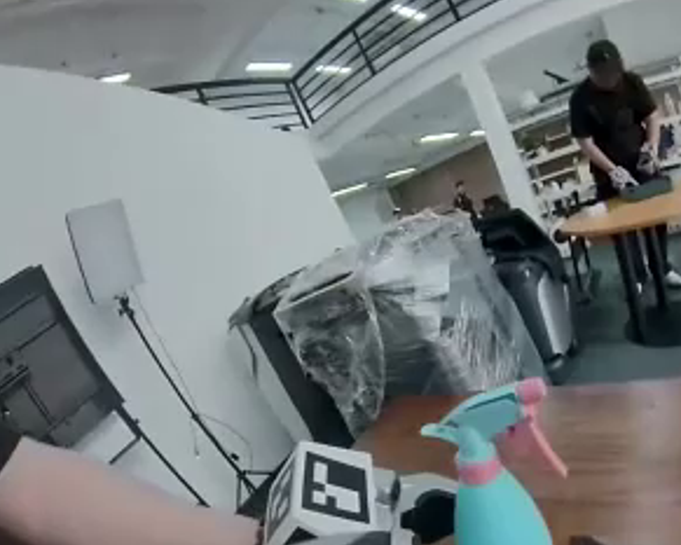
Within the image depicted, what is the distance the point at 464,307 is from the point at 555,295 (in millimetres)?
877

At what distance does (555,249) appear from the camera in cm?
160.3

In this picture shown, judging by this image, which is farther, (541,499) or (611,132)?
(611,132)

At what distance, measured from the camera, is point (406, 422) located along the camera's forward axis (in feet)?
2.05

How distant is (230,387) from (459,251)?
4.831ft

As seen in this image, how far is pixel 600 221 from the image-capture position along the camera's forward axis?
135.8cm

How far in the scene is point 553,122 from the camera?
10.851 ft

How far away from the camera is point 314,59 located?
15.356 feet

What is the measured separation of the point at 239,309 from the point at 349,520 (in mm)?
1712

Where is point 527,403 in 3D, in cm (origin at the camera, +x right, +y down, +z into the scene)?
(11.1, 7.9, 18.4)

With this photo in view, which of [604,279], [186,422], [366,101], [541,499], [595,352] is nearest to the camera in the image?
[541,499]

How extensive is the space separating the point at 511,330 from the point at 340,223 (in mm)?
2063

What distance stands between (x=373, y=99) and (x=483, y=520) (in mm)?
4604

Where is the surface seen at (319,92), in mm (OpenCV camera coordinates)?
(-401, -2516, 5142)

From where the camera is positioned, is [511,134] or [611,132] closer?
[611,132]

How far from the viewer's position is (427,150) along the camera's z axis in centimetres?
559.6

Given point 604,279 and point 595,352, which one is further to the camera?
point 604,279

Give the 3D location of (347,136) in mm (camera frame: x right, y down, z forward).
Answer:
(28, -1721, 4682)

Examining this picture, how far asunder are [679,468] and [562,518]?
14.6cm

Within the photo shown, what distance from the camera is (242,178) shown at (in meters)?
2.50

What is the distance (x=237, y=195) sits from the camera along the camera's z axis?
2.43 meters

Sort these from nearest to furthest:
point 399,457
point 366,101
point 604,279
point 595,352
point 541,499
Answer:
point 541,499
point 399,457
point 595,352
point 604,279
point 366,101

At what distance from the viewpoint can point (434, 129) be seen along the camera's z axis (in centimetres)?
538.9
